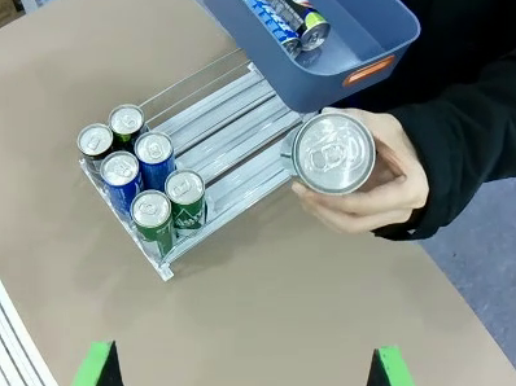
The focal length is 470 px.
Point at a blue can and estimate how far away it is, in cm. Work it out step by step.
Position in the image: (119, 169)
Opposite edges: (107, 188), (140, 181)
Apparent size = √((140 - 107)² + (188 - 181)²) = 34 px
Physical size ≈ 4.5 cm
Depth = focal length × physical size / apparent size = 470 × 4.5 / 34 = 62.2 cm
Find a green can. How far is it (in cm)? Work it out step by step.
Position in the image: (151, 206)
Opposite edges: (135, 226), (171, 221)
Apparent size = √((171 - 135)² + (226 - 221)²) = 36 px
Physical size ≈ 4.6 cm
Depth = focal length × physical size / apparent size = 470 × 4.6 / 36 = 60.1 cm
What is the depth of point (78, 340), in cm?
65.3
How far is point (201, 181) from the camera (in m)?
0.603
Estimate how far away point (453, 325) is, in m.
0.688
